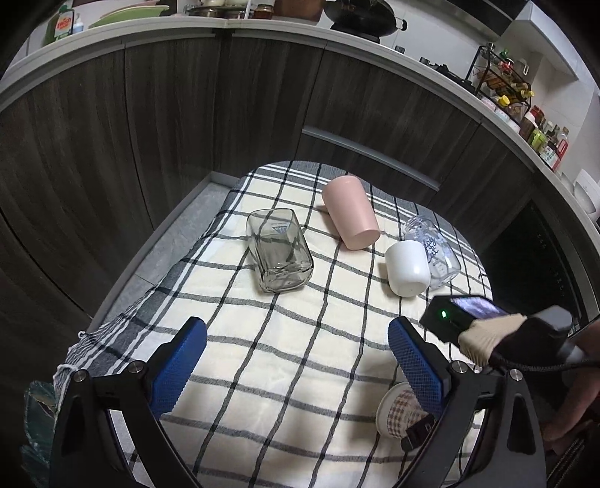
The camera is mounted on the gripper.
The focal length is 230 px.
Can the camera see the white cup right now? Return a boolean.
True

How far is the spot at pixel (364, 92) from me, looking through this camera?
61 cm

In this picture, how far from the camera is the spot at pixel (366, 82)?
58 cm

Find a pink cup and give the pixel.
(350, 211)

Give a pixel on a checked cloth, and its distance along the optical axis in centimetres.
(284, 356), 24 cm

